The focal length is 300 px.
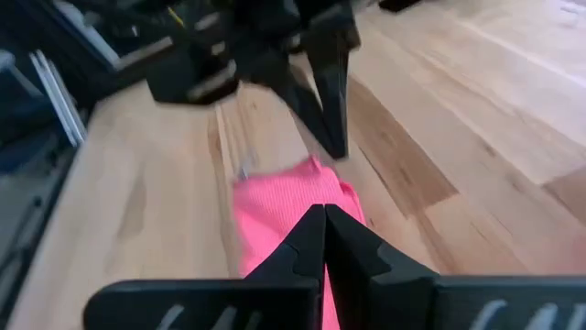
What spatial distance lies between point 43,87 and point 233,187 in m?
0.439

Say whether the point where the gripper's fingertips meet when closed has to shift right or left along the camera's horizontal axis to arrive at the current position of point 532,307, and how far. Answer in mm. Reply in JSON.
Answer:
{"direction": "right", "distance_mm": 18}

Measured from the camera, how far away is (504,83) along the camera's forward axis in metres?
0.263

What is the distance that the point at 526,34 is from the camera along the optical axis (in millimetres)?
295

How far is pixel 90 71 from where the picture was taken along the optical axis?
20.16 inches

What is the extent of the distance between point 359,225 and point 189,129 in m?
0.339

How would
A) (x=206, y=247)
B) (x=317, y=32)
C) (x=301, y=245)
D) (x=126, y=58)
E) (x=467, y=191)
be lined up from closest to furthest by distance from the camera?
(x=301, y=245) → (x=317, y=32) → (x=467, y=191) → (x=206, y=247) → (x=126, y=58)

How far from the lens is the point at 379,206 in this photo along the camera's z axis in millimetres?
225

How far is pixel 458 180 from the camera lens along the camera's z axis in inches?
8.60

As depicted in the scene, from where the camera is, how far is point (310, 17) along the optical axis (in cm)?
17.7

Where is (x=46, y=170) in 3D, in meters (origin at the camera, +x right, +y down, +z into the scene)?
(-0.373, 0.007, 0.432)

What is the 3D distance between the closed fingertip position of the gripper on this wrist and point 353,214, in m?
0.117

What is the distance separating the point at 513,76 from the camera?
265 mm

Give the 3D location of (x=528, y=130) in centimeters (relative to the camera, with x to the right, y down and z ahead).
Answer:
(17.7, -2.7, 22.5)

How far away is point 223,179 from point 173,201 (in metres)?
0.057

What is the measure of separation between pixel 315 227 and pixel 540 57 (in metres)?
0.310

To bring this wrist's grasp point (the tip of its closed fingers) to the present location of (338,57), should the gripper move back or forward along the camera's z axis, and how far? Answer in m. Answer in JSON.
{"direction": "forward", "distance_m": 0.077}

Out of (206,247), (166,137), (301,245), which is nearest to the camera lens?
(301,245)

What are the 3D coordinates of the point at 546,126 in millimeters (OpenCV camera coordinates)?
(189, -31, 224)

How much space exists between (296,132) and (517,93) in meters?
0.201

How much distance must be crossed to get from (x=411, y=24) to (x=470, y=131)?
0.202m

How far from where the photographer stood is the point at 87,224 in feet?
1.058

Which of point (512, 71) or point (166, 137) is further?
point (166, 137)

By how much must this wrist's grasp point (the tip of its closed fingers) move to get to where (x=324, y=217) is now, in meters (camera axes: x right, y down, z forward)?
(-0.003, -0.003, -0.017)

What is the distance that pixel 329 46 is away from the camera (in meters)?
0.183

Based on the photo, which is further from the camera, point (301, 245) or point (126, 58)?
point (126, 58)

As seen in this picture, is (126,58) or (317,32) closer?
(317,32)
